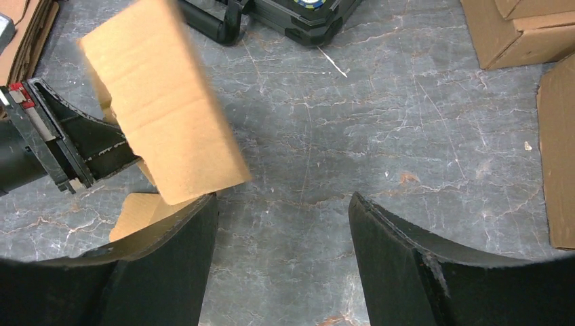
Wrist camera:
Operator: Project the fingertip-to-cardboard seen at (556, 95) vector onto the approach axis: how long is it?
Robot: 15.0 cm
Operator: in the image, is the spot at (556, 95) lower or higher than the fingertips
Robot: higher
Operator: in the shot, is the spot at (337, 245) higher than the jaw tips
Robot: no
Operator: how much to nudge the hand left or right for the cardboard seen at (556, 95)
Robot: 26.6 cm right
